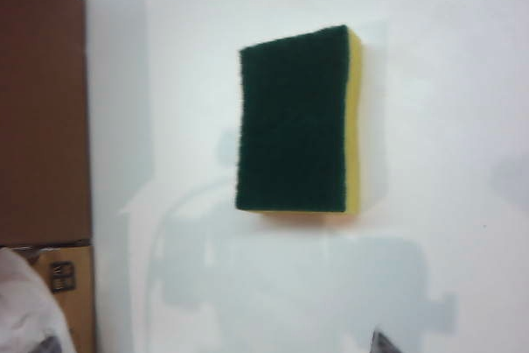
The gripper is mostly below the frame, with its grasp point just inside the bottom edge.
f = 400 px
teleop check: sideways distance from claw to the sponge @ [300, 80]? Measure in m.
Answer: For the sponge: 0.033 meters right.
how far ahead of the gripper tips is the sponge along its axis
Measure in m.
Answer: Close to 0.171 meters.
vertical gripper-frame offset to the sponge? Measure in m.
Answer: A correction of 0.010 meters up.
